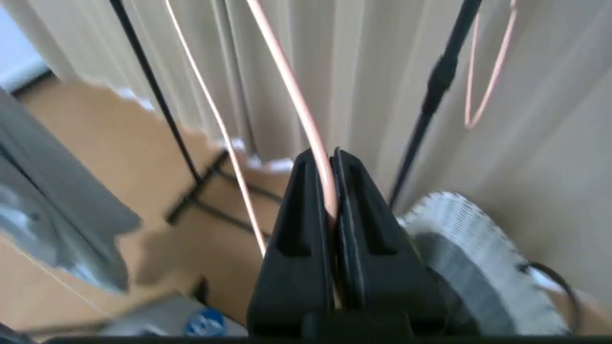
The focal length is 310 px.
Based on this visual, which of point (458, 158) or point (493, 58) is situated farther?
point (458, 158)

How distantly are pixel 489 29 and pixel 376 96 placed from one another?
12.43 inches

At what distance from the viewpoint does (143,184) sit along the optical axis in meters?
1.328

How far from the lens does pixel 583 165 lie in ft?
2.301

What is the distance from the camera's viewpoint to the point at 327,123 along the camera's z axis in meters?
1.034

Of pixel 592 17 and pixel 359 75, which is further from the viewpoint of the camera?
pixel 359 75

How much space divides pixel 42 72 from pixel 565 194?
2354 millimetres

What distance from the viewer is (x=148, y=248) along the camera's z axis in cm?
116.6

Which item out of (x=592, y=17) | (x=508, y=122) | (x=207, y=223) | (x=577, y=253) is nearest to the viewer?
(x=592, y=17)

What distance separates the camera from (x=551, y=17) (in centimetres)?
51.7

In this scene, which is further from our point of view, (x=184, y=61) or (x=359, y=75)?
(x=184, y=61)

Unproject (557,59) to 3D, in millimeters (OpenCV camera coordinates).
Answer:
(457, -203, 558)

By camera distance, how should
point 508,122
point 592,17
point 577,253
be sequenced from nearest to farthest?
point 592,17 < point 508,122 < point 577,253

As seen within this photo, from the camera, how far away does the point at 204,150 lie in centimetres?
140.0

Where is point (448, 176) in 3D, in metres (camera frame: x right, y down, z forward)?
(0.433, 0.013, 0.942)

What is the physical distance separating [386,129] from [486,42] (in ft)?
1.307

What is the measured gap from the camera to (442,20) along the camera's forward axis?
2.038 feet

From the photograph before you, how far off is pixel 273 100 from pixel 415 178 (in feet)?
1.761

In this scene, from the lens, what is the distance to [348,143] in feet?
3.242

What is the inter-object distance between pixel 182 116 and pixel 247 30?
0.676 meters

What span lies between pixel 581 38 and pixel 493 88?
0.156 meters

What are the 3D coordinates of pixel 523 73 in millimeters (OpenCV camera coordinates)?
(428, -194, 605)

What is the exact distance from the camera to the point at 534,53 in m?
0.568
